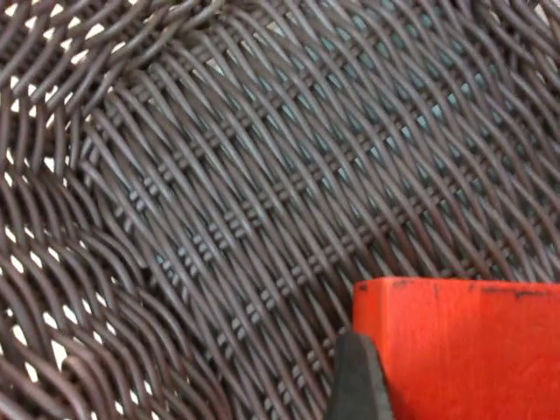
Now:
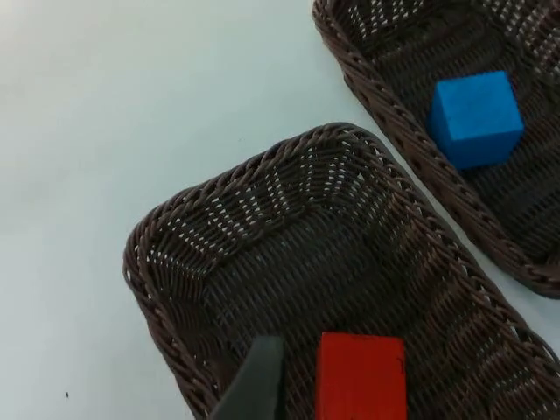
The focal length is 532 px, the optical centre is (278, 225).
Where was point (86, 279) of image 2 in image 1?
out of view
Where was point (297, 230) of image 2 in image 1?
out of view
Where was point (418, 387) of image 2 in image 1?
out of view
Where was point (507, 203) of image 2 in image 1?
out of view
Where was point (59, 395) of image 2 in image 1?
out of view
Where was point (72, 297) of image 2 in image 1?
out of view
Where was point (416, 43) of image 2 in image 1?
out of view
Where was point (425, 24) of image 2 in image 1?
out of view
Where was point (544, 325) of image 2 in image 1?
out of view
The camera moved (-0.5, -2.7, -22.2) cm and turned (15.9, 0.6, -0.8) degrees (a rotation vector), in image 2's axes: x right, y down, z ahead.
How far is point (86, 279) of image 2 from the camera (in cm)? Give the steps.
Match in image 1: out of view, so can't triangulate
Estimated depth ≈ 39.6 cm
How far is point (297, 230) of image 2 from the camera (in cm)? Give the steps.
Match in image 1: out of view, so can't triangulate
Estimated depth ≈ 39.5 cm
